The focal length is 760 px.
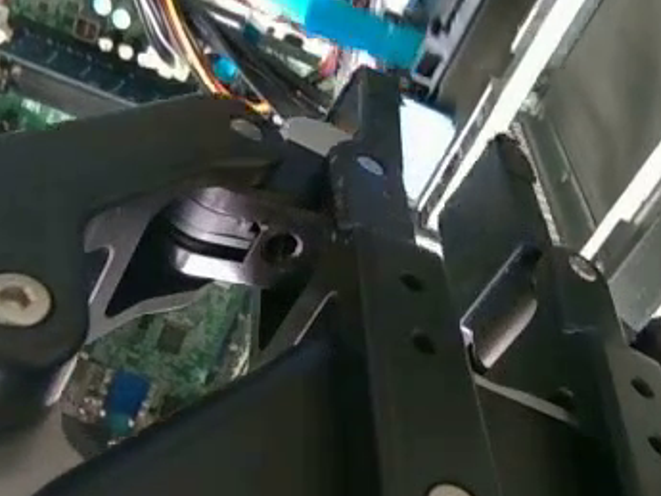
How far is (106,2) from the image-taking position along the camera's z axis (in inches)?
12.99

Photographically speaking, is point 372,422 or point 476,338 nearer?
point 372,422

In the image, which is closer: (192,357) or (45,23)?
(45,23)

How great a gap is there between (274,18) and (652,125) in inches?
5.61

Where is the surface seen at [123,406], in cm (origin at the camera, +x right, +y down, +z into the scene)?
(-11.9, 9.1, 45.5)

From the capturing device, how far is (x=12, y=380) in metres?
0.066

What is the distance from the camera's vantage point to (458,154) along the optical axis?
216 mm

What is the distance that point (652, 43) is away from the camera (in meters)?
0.267

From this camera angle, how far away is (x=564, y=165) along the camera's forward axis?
1.009 ft

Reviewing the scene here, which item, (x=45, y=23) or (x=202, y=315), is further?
(x=202, y=315)

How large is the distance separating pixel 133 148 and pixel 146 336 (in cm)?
36.7

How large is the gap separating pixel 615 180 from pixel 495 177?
0.470 feet

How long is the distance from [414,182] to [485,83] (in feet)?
0.112

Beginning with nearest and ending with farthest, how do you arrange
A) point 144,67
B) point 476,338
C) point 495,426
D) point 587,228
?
point 495,426 < point 476,338 < point 587,228 < point 144,67

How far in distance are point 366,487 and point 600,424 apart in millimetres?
34

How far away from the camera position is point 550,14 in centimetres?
18.9

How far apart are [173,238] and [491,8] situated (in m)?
0.124

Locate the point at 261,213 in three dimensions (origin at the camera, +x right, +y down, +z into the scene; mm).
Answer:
(-9, -5, 105)

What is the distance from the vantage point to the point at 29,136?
8.9cm

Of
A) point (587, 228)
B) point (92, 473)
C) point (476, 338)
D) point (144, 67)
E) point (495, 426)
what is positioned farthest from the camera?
point (144, 67)

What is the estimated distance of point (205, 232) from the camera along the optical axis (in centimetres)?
10.4

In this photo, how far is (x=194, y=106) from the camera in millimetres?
109

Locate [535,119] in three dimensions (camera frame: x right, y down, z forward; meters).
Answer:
(0.097, -0.061, 0.352)
